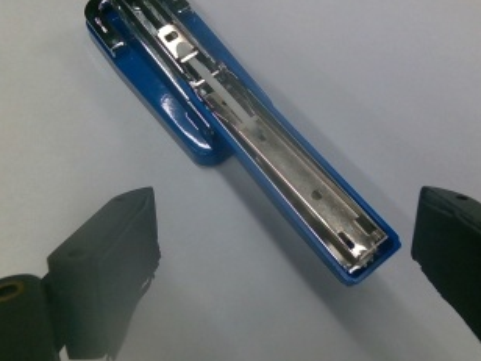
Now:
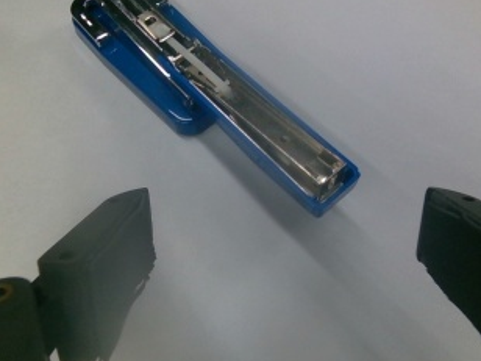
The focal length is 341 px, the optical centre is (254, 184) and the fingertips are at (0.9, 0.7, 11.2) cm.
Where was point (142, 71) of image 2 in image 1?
[159, 87]
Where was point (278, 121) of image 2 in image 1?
[311, 172]
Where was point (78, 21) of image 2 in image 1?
[93, 25]
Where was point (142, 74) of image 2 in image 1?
[159, 91]
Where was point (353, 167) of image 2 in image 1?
[394, 236]
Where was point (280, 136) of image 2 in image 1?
[312, 191]
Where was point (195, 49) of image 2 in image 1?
[220, 73]
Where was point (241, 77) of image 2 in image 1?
[271, 114]
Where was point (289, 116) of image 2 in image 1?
[325, 168]
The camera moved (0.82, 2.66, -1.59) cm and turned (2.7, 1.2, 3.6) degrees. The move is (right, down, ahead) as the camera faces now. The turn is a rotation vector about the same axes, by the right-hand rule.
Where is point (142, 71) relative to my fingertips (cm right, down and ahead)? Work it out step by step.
Same point in image 1: (159, 87)
Lens distortion: small
With the camera's turn undone = (159, 87) rotated by (-2.7, -1.2, -3.6) degrees = (147, 110)
Parallax in y = 110 − 71 = 39 px
Pixels from centre = 110 − 184 = -74 px
Depth = (focal length × move down − pixels from centre × move ahead) ÷ parallax = (341 × 2.66 − (-74) × (-1.59)) ÷ 39 = (907.06 − 117.66) ÷ 39 = 789.4 ÷ 39 = 20.2 cm
Right of the camera = (x − centre x) × depth ÷ focal length = (142 − 254) × 20.2 ÷ 341 = -6.6 cm
Down from the camera = (y − centre y) × depth ÷ focal length = (71 − 184) × 20.2 ÷ 341 = -6.7 cm
Offset = (right, down, depth) − fingertips = (-6.6, -6.7, 20.2) − (0.9, 0.7, 11.2) = (-7.5, -7.4, 9.0) cm
Would closing now pinch that exact spot? no
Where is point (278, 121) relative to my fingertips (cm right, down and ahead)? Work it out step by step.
Same point in image 1: (311, 172)
Lens distortion: small
With the camera's turn undone = (311, 172) rotated by (-2.7, -1.2, -3.6) degrees = (303, 185)
Parallax in y = 185 − 121 = 64 px
Pixels from centre = 185 − 184 = 1 px
Depth = (focal length × move down − pixels from centre × move ahead) ÷ parallax = (341 × 2.66 − 1 × (-1.59)) ÷ 64 = (907.06 − (-1.59)) ÷ 64 = 908.65 ÷ 64 = 14.2 cm
Right of the camera = (x − centre x) × depth ÷ focal length = (278 − 254) × 14.2 ÷ 341 = 1.0 cm
Down from the camera = (y − centre y) × depth ÷ focal length = (121 − 184) × 14.2 ÷ 341 = -2.6 cm
Offset = (right, down, depth) − fingertips = (1.0, -2.6, 14.2) − (0.9, 0.7, 11.2) = (0.1, -3.3, 3.0) cm
Would closing now pinch that exact spot? no
